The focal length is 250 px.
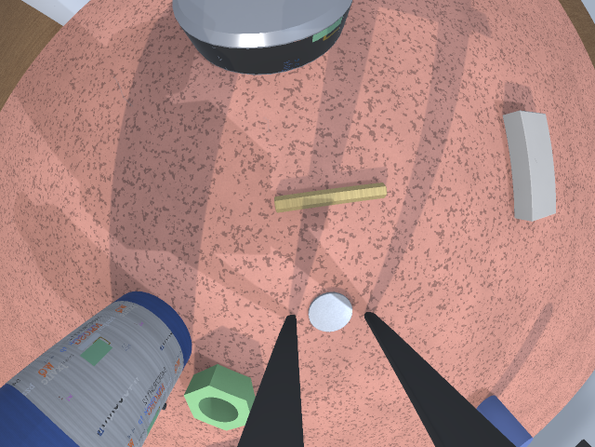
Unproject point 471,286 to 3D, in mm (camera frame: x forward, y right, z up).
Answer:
(130, 110, -40)

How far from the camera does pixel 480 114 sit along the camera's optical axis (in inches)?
4.52

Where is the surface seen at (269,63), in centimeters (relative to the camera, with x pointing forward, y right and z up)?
(9.5, -1.3, 7.0)

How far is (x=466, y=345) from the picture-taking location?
0.137 metres

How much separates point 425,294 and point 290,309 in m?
0.078

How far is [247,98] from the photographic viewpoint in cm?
11.2

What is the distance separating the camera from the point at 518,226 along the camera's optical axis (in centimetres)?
12.5

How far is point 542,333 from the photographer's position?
0.466 feet

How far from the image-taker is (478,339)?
13.6 centimetres

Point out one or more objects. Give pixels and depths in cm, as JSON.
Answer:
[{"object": "bottle", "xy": [99, 379], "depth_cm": 5.8}, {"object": "block", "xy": [531, 165], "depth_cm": 10.2}, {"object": "coin", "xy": [330, 311], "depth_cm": 12.6}, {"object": "nut", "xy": [223, 388], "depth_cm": 11.5}, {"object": "cylinder", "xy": [500, 416], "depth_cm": 12.2}]

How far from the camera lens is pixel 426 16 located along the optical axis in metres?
0.105

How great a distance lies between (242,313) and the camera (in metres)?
0.128
